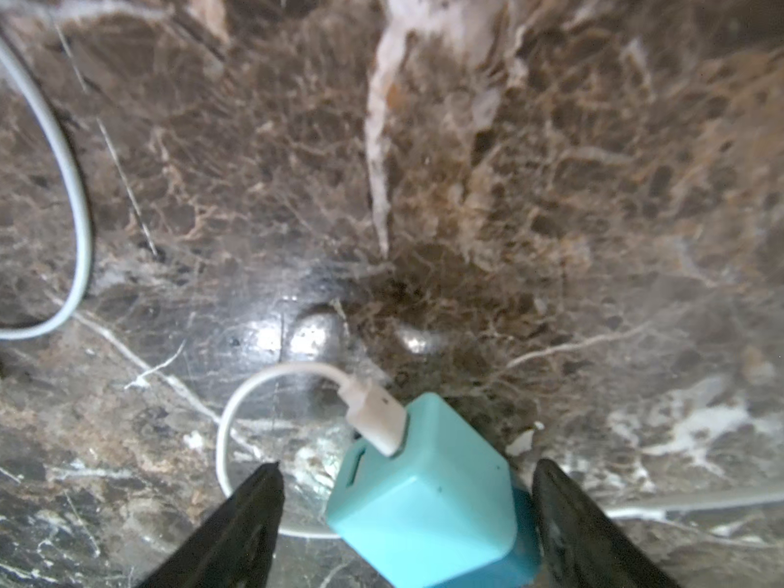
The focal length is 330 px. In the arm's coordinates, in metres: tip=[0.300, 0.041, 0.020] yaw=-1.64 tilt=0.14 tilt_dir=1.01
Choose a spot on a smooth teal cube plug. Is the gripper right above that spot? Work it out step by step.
Smooth teal cube plug: at (435, 504)
Going straight down, the gripper lands at: (408, 479)
Error right in the image: about 0.008 m
Error up in the image: about 0.012 m, ignoring height (the point only appears below the landing spot because of the viewpoint)
Image right, in the arm's axes = (cos(yaw), sin(yaw)) = (cos(-1.64), sin(-1.64)) = (-0.069, -0.998)
Image up, in the arm's axes = (-sin(yaw), cos(yaw)) = (0.998, -0.069)
Move = error right * image right + error up * image up = 0.008 * (-0.069, -0.998) + 0.012 * (0.998, -0.069) = (0.011, -0.009) m
New position = tip + move = (0.300, 0.041) + (0.011, -0.009) = (0.311, 0.032) m
Distance to move = sqrt(0.011^2 + (-0.009)^2) = 0.014 m
Lined up (within 0.02 m)? 0.014 < 0.02, so yes
